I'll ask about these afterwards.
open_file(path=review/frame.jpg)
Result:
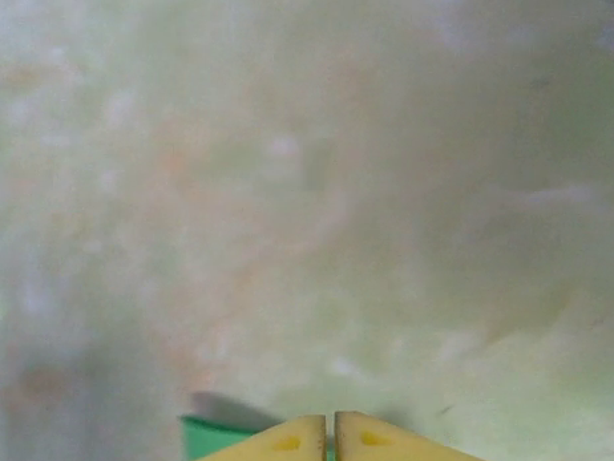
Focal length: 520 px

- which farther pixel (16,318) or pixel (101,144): Pixel (16,318).
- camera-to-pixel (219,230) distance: 6.5in.
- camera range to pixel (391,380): 5.3in.
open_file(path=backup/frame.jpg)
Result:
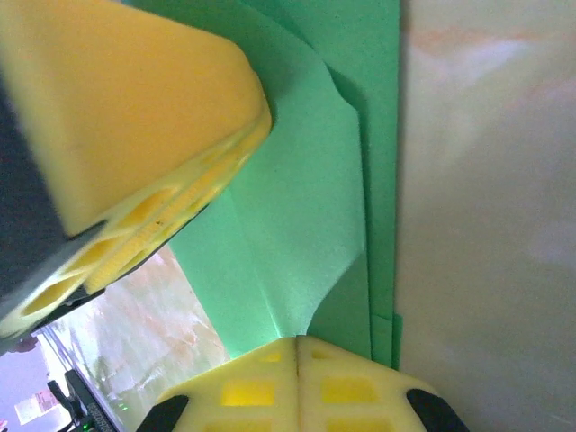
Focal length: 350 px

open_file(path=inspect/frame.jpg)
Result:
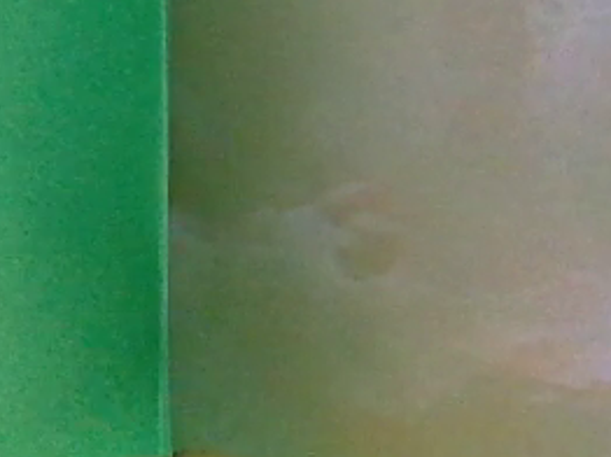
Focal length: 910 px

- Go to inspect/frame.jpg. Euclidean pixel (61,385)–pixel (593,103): 2.5in.
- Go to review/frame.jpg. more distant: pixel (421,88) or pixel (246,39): Pixel (246,39).
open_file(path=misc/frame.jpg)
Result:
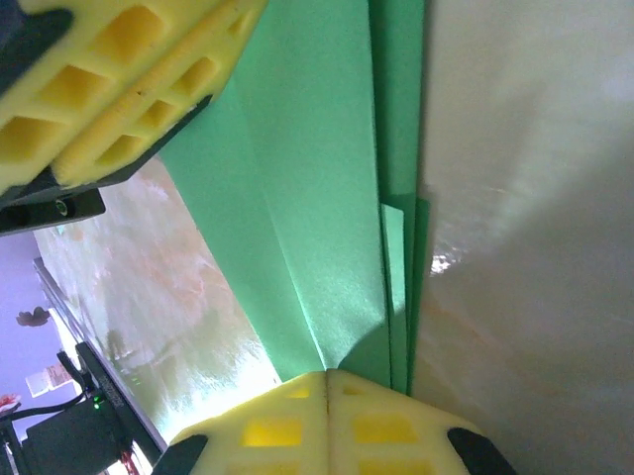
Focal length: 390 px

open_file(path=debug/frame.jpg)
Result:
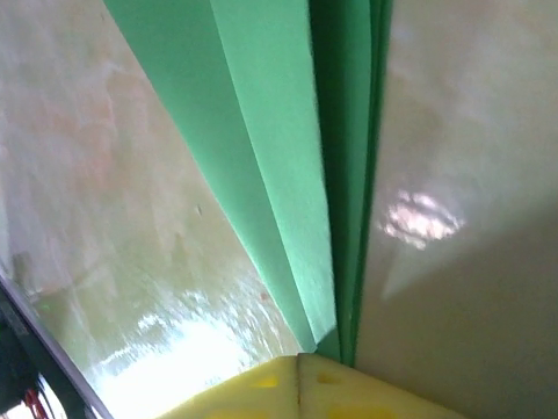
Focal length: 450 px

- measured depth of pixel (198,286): 4.7in.
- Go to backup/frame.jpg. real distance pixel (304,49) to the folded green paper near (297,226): 1.5in.
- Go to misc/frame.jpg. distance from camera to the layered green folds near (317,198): 3.2in.
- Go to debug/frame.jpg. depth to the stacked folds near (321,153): 2.9in.
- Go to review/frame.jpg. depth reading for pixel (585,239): 4.0in.
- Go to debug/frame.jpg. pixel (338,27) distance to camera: 2.5in.
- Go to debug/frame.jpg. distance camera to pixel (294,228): 3.3in.
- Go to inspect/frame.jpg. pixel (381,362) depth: 3.7in.
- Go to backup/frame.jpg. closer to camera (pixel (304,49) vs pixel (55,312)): Pixel (304,49).
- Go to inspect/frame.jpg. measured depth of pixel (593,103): 2.9in.
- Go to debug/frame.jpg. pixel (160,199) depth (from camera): 4.7in.
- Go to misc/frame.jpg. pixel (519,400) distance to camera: 2.4in.
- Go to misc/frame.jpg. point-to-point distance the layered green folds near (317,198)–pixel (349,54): 1.1in.
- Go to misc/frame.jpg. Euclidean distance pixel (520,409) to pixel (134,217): 6.4in.
